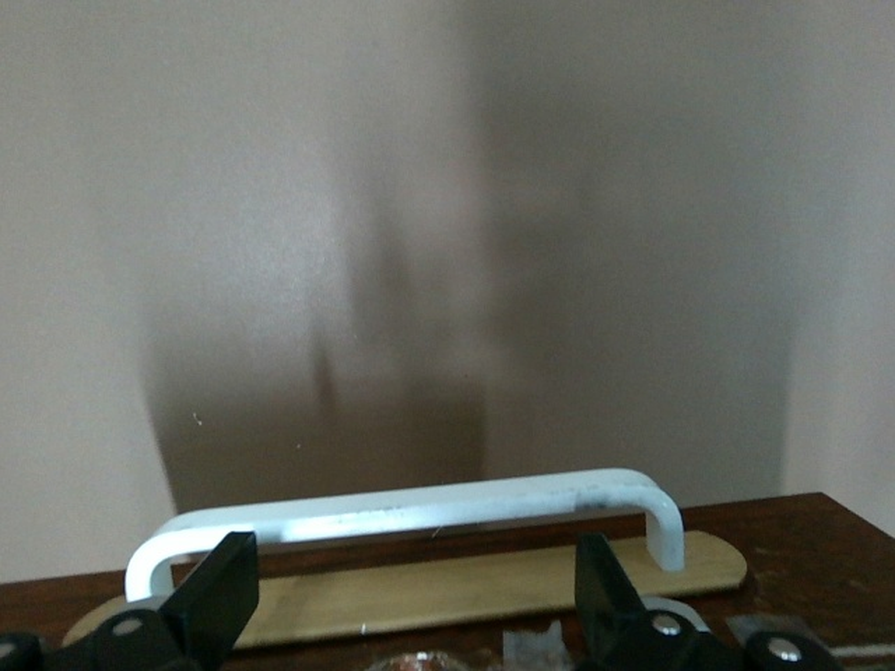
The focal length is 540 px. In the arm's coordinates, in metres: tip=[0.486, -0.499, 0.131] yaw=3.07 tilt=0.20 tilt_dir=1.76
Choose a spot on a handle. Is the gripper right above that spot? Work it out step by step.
Handle: pixel (407, 510)
Going straight down, the gripper lands at: (417, 536)
Gap right in the image ≈ -0.004 m
Gap up in the image ≈ 0.009 m
Image right, in the arm's axes = (cos(yaw), sin(yaw)) = (cos(3.07), sin(3.07)) = (-0.997, 0.072)
Image up, in the arm's axes = (-sin(yaw), cos(yaw)) = (-0.072, -0.997)
Move = gap right × image right + gap up × image up = -0.004 × (-0.997, 0.072) + 0.009 × (-0.072, -0.997) = (0.003, -0.009) m
Goal = tip + move = (0.486, -0.499) + (0.003, -0.009) = (0.489, -0.508) m
Length of the move = √(0.003² + (-0.009)²) = 0.009 m
Lined up (within 0.02 m)? 0.009 < 0.02, so yes
